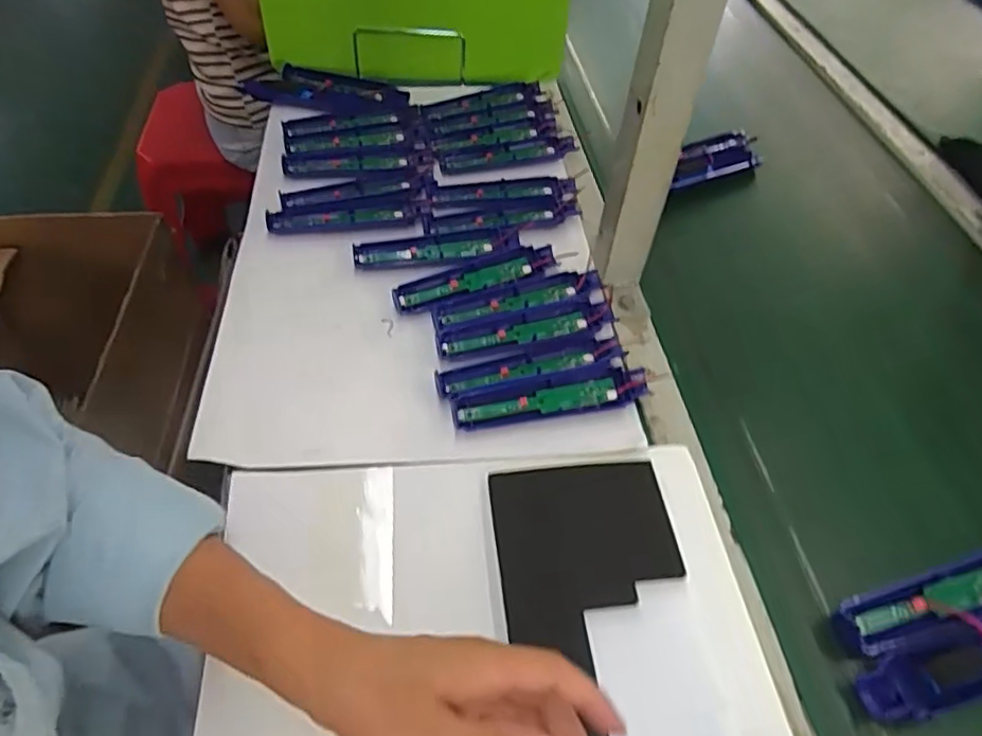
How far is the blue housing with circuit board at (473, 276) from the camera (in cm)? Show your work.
Edges: (394, 303), (552, 251)
Actual size ≈ 16.3 cm
Size in pixels = √((552 − 394)² + (303 − 251)²) = 166 px
Focal length ≈ 650 px
Distance = focal length × actual size / size in pixels = 650 × 16.3 / 166 = 63.8 cm
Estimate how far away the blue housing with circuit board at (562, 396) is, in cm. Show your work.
Edges: (457, 427), (647, 380)
Actual size ≈ 16.3 cm
Size in pixels = √((647 − 457)² + (427 − 380)²) = 196 px
Distance = focal length × actual size / size in pixels = 650 × 16.3 / 196 = 54.1 cm
